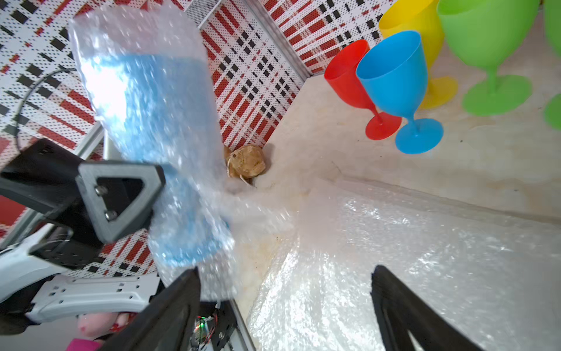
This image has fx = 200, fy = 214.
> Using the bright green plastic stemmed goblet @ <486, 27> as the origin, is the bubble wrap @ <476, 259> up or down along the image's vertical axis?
down
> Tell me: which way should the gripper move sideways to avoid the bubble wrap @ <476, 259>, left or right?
left
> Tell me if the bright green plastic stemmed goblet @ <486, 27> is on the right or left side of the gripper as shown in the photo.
right
